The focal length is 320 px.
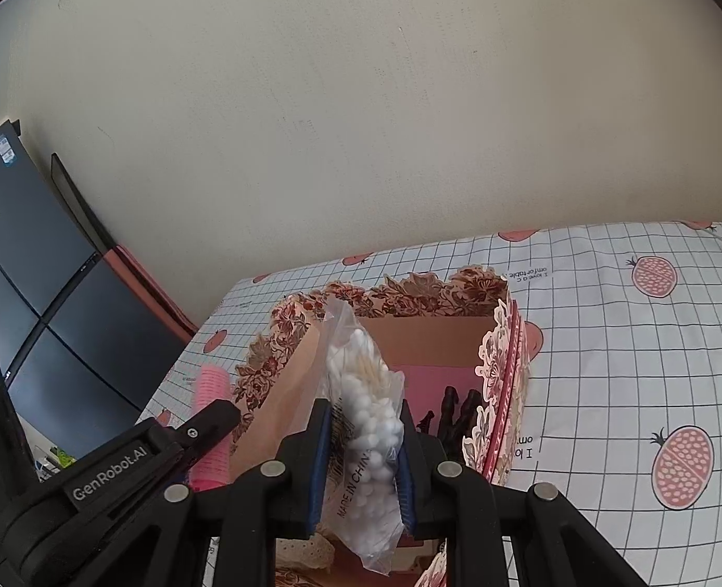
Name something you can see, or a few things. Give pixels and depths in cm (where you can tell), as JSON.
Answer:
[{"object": "plain cream wall", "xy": [351, 112], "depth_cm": 45.6}, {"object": "dark refrigerator", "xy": [12, 268]}]

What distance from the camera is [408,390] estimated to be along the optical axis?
312 mm

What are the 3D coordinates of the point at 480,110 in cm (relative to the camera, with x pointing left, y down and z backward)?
(-16.5, -26.0, -37.4)

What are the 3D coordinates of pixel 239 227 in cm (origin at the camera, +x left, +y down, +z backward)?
(31.5, -17.7, -78.4)

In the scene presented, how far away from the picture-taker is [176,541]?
0.042m

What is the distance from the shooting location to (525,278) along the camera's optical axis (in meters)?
0.347

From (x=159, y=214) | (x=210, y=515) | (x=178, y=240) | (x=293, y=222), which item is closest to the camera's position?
(x=210, y=515)

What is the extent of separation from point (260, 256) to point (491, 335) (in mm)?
764

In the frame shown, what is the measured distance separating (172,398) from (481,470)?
627 mm

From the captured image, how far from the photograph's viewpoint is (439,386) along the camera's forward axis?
0.972 ft

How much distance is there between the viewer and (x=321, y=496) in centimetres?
7.4

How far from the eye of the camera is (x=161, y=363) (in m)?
1.322

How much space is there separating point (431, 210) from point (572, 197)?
0.242m

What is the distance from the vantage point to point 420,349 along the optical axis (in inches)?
12.18

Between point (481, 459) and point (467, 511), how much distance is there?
0.099 meters

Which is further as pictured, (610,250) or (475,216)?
(475,216)

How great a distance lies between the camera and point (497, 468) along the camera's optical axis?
15.3 cm

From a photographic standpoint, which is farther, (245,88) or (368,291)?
(245,88)
